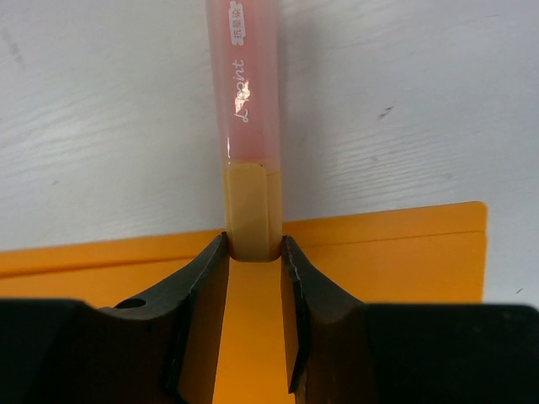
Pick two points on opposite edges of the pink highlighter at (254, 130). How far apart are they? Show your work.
Physical size: about 2.3 cm
Endpoints: (219, 131), (280, 130)
Apparent size = sqrt((280 - 219)^2 + (131 - 130)^2) = 61 px
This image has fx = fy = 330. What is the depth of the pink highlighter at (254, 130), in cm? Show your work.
Depth = focal length * physical size / apparent size = 330 * 2.3 / 61 = 12.4 cm
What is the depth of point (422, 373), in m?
0.030
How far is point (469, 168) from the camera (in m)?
0.143
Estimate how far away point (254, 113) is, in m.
0.120
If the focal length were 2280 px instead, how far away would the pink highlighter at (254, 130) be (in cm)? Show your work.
Depth = focal length * physical size / apparent size = 2280 * 2.3 / 61 = 86.0 cm
